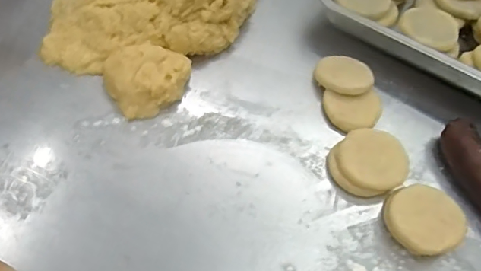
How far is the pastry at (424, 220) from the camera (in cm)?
40.3
